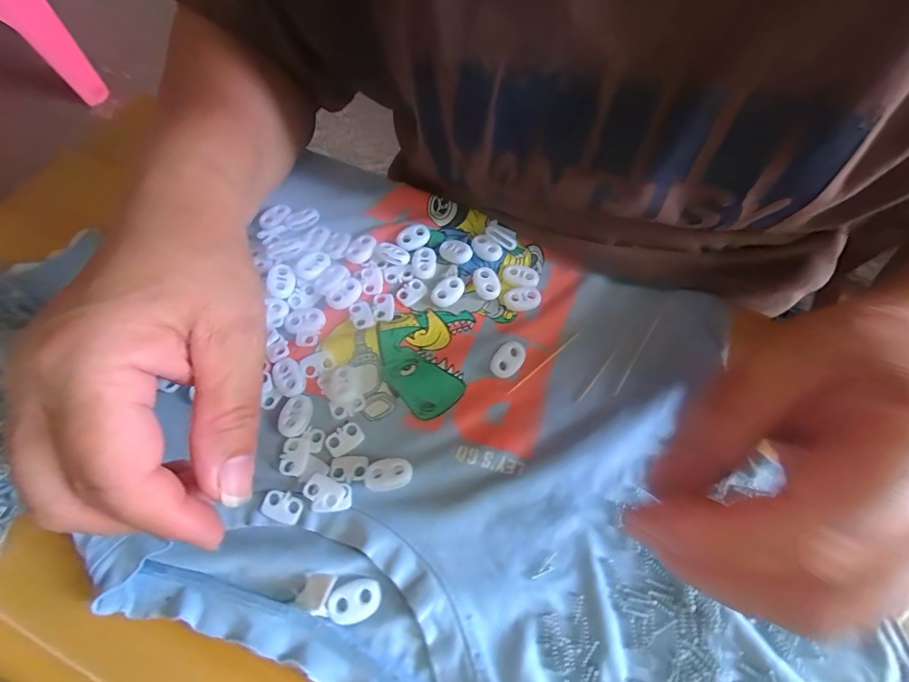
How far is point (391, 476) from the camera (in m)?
0.188
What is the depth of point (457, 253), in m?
0.243
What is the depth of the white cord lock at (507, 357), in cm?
21.9
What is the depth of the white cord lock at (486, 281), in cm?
24.1
